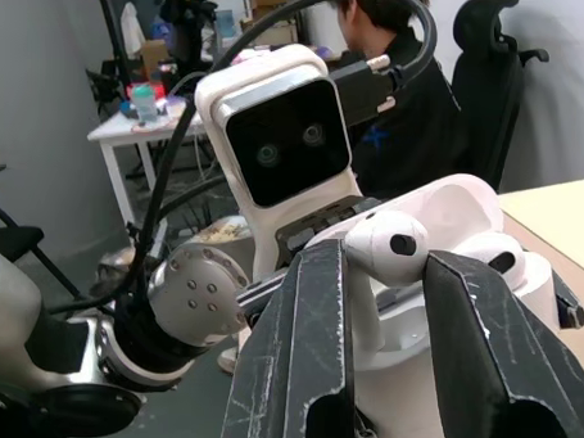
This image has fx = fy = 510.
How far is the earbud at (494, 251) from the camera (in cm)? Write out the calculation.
Real span ≈ 1.5 cm
Edge pixels: (472, 237), (526, 272)
Span in the image = √((526 - 472)² + (272 - 237)²) = 64 px
Depth = focal length × real span / span in the image = 510 × 1.5 / 64 = 12.0 cm
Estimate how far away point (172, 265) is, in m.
0.271
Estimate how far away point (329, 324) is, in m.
0.067
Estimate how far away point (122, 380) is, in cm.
30.8
